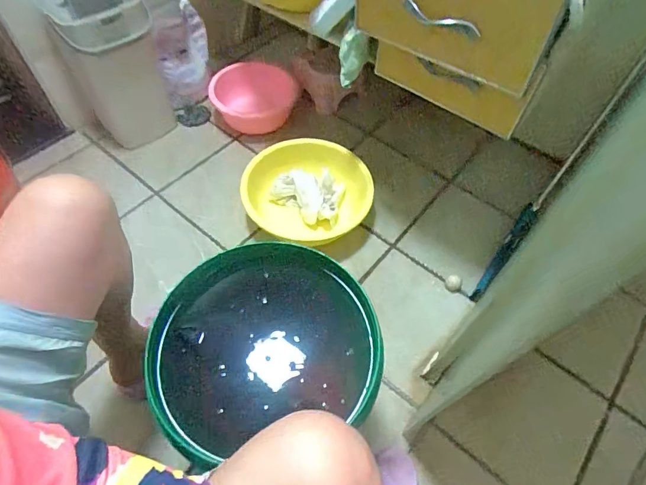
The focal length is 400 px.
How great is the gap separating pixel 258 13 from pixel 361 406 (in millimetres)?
1063

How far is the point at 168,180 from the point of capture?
1.18m

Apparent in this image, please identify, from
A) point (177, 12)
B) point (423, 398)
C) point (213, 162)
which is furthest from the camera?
point (177, 12)

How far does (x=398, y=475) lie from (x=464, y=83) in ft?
2.36

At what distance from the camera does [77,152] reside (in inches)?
48.37

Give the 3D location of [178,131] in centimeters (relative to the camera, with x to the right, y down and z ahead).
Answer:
(-47.3, -36.3, 131.8)

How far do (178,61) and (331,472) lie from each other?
1254 mm

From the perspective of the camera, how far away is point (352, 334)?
1.828 ft

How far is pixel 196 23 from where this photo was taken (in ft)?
4.25

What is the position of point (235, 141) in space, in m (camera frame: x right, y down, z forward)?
(-0.271, -0.315, 1.253)

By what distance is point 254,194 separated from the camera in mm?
1288

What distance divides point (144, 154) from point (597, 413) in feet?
4.35

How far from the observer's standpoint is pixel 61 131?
129.0 cm

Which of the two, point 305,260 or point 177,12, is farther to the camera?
point 177,12

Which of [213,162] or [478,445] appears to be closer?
[478,445]

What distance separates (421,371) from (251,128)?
33.00 inches

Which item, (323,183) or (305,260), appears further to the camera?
(323,183)

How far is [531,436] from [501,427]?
0.197ft

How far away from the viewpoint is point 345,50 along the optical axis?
85.9cm

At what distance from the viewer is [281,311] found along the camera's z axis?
578mm

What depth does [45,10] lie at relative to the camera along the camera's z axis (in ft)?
3.19

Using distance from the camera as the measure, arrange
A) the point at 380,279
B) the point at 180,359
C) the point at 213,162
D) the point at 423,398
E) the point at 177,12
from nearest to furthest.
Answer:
the point at 180,359 → the point at 423,398 → the point at 380,279 → the point at 213,162 → the point at 177,12

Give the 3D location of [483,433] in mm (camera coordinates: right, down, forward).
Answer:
(358, 427, 899)
